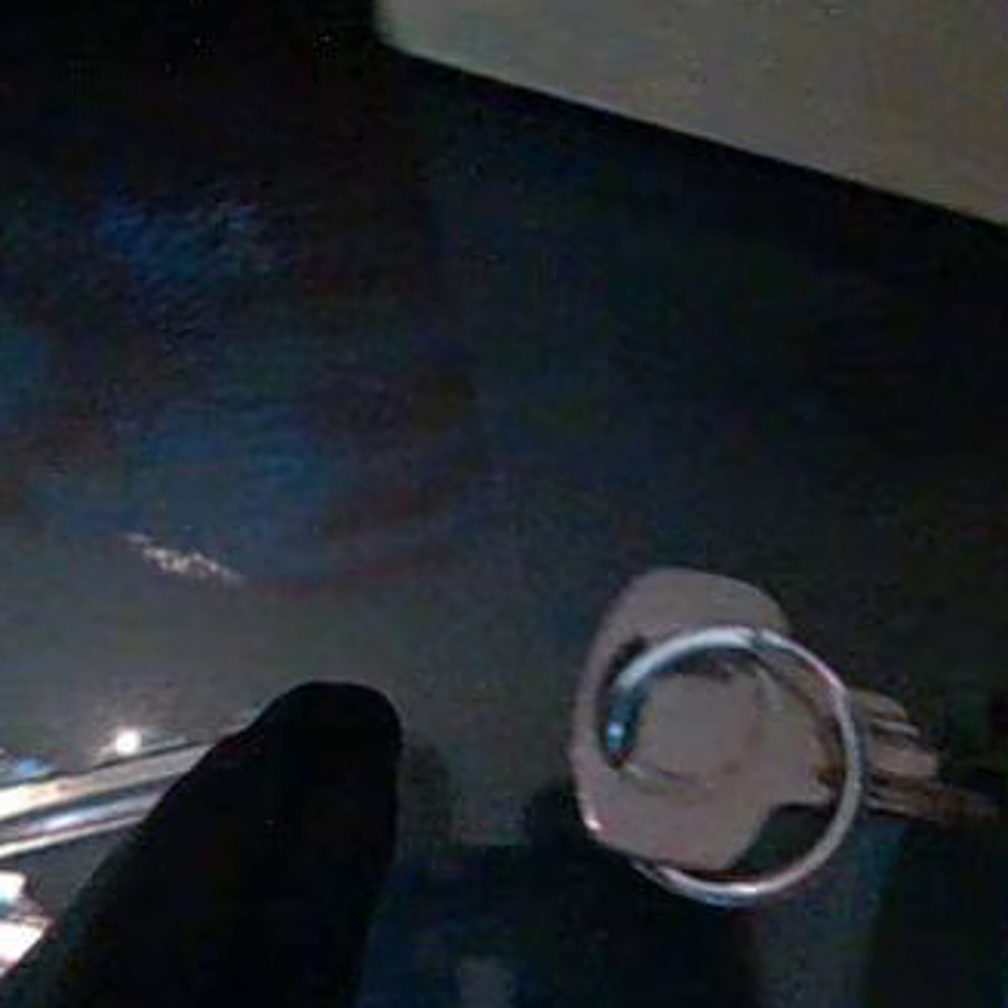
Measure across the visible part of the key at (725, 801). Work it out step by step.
True size ≈ 2.7 cm
Edge pixels: (659, 881), (833, 671)
Size in the image = √((833 - 659)² + (881 - 671)²) = 273 px
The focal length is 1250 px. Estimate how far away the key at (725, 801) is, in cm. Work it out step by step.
Depth = focal length · true size / size in the image = 1250 · 2.7 / 273 = 12.4 cm
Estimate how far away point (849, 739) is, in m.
0.125
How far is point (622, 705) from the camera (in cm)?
12.6
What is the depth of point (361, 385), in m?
0.136
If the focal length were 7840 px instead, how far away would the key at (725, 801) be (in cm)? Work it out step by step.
Depth = focal length · true size / size in the image = 7840 · 2.7 / 273 = 77.5 cm
